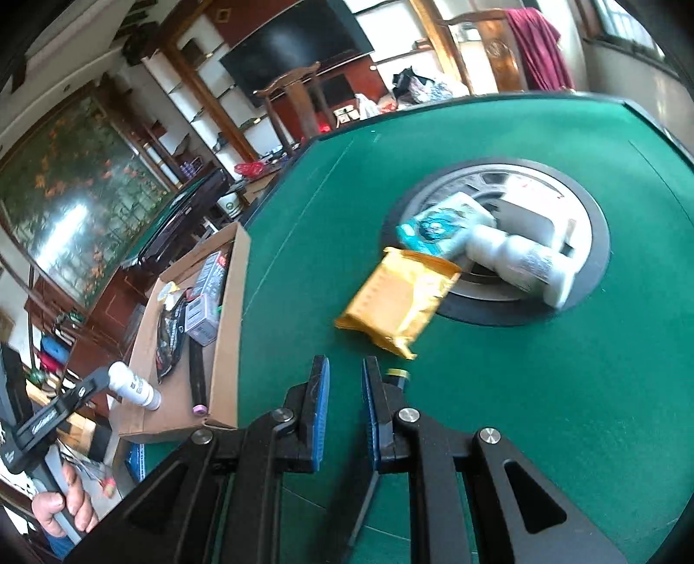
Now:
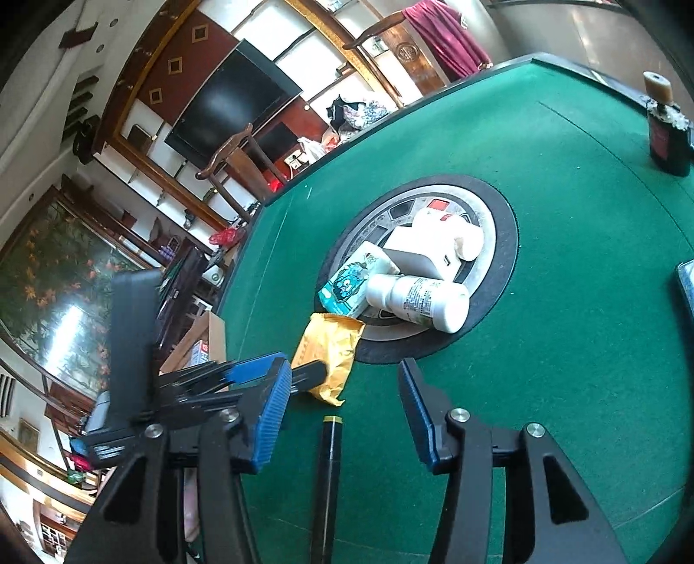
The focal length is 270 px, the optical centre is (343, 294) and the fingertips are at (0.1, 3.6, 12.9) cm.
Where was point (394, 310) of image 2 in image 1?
[500, 266]
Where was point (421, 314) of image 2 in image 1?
[536, 278]
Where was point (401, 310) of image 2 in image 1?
[511, 268]
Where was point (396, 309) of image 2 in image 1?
[504, 266]
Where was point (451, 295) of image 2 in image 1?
[569, 269]
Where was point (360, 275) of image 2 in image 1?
[455, 222]
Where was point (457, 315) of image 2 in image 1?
[566, 292]
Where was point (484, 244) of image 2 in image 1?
[581, 238]
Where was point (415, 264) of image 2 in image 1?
[533, 226]
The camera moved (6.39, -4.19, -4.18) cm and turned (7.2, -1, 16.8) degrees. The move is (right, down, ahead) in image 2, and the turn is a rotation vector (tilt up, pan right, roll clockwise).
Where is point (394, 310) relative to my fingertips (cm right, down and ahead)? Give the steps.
Match in image 1: (500, 266)
Lens distortion: too large to triangulate
Estimated depth ≈ 20.2 cm
Right of the camera = (x - centre x) × depth / focal length = (394 - 343) × 20.2 / 270 = 3.8 cm
Down from the camera = (y - centre y) × depth / focal length = (310 - 294) × 20.2 / 270 = 1.2 cm
Offset = (right, down, depth) - fingertips = (3.8, 1.2, 20.2) - (0.1, 3.6, 12.9) = (3.7, -2.4, 7.3) cm
If I closed now, would that point be between the fingertips? no
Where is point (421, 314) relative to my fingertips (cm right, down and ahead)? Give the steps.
Match in image 1: (536, 278)
Lens distortion: too large to triangulate
Estimated depth ≈ 17.8 cm
Right of the camera ≈ 5.3 cm
Down from the camera ≈ 1.3 cm
Offset = (right, down, depth) - fingertips = (5.3, 1.3, 17.8) - (0.1, 3.6, 12.9) = (5.2, -2.3, 4.9) cm
If I closed now, would that point be between the fingertips? no
